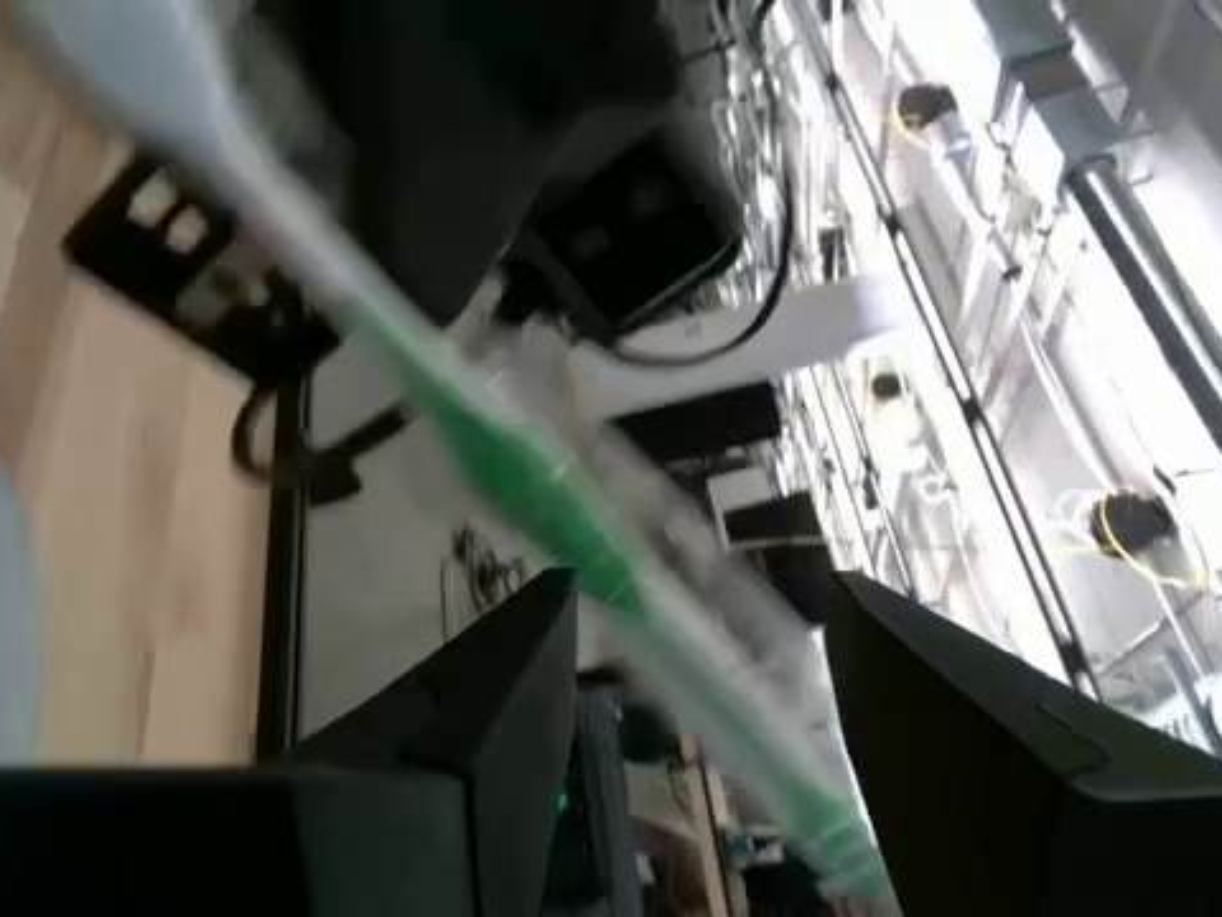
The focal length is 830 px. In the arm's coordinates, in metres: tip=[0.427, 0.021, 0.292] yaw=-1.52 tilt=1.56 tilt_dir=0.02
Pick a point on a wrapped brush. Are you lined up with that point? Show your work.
Wrapped brush: pixel (576, 551)
Spot straight below the gripper: (44, 763)
Gap right in the picture ~ -0.009 m (as if seen from straight overhead; perspective puts the point's pixel right of the landing spot)
Gap up in the picture ~ 0.007 m
Picture right, in the arm's axes = (cos(yaw), sin(yaw)) = (cos(-1.52), sin(-1.52)) = (0.051, -0.999)
Picture up, in the arm's axes = (-sin(yaw), cos(yaw)) = (0.999, 0.051)
Move = gap right * picture right + gap up * picture up = -0.009 * (0.051, -0.999) + 0.007 * (0.999, 0.051) = (0.007, 0.009) m
Goal = tip + move = (0.427, 0.021) + (0.007, 0.009) = (0.434, 0.030) m
Length of the move = sqrt(0.007**2 + 0.009**2) = 0.011 m
Lined up (within 0.02 m)? 0.011 < 0.02, so yes
